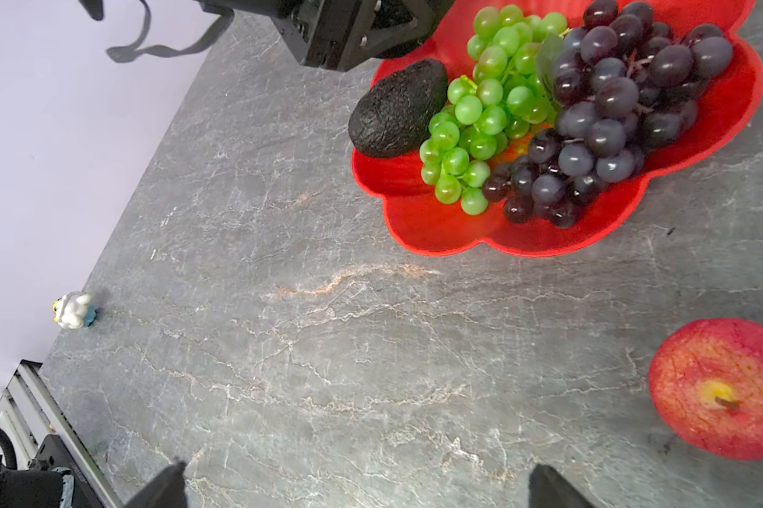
Which side should the gripper move toward to increase its distance from the red apple @ column 741, row 387?
Left
Compared to the blackish avocado @ column 391, row 115, is the red apple @ column 741, row 387 more to the left or to the right in this photo?
Right
i'm wondering: would 3.3 inches forward take the fingertips past the red apple @ column 741, row 387?
Yes
Is 20 inches of forward travel too little to carry the fingertips to the point where they line up with the blackish avocado @ column 391, row 115?
No
To steer the gripper toward the blackish avocado @ column 391, row 115, which vertical direction in the image is correct?
Up
With respect to the picture, does the red apple @ column 741, row 387 head down or up to reach the blackish avocado @ column 391, row 115?
Up
